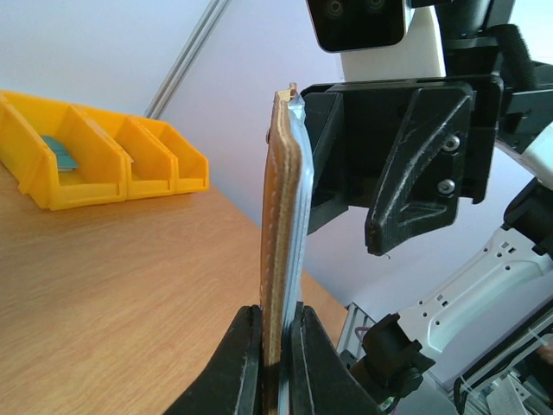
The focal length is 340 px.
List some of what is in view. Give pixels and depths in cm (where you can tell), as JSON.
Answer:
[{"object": "holder", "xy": [278, 198], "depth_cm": 7.4}, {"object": "teal card", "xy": [60, 155]}]

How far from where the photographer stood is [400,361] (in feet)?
1.449

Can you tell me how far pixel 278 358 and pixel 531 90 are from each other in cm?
24.5

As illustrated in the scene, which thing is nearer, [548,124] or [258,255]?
[548,124]

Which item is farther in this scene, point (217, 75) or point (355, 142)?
point (217, 75)

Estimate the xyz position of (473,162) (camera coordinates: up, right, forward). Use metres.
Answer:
(0.021, 0.101, 0.170)

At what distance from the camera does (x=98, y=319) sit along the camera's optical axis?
36.3cm

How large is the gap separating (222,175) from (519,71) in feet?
2.400

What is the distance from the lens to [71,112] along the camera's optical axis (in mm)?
535

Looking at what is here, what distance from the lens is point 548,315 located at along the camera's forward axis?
0.663m

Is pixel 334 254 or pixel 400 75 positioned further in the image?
pixel 334 254

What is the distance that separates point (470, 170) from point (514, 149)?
12.0 cm

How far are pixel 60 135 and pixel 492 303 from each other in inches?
26.86

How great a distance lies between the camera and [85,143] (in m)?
0.529

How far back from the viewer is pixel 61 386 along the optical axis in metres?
0.291

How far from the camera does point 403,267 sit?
0.774 m

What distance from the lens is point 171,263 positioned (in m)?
0.516

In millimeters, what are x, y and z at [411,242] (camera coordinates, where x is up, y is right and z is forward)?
(-84, 310, 758)
